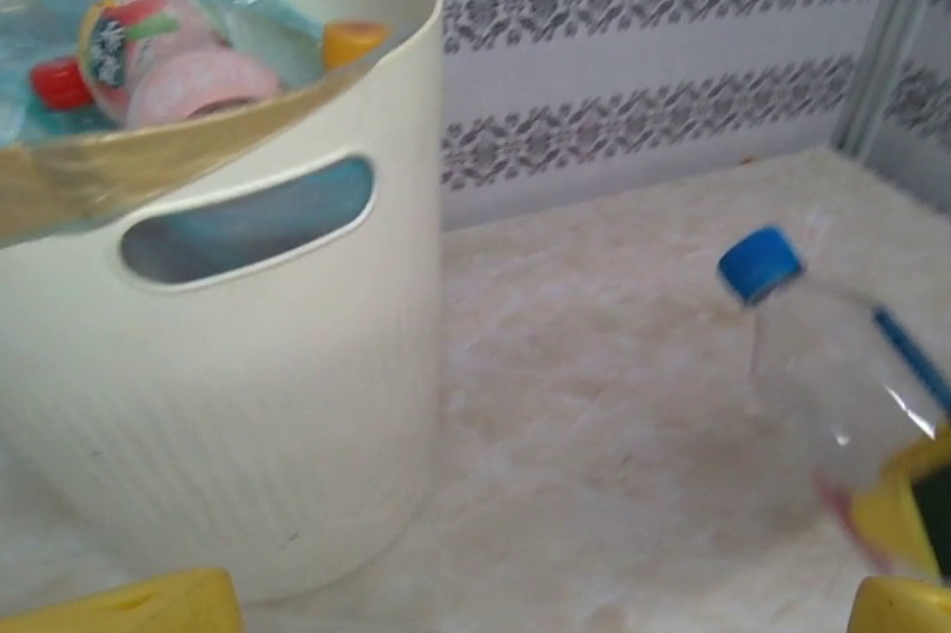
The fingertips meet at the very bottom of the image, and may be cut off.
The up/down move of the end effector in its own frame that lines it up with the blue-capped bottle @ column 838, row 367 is 1.7 inches down.
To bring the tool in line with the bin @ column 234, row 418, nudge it left.
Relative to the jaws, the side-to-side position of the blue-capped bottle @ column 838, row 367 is 4.4 inches right.
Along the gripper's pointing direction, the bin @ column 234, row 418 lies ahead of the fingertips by 6.6 inches.
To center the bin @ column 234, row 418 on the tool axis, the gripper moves 5.0 inches left and 2.8 inches down.
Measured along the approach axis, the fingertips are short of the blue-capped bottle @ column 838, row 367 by 6.3 inches.
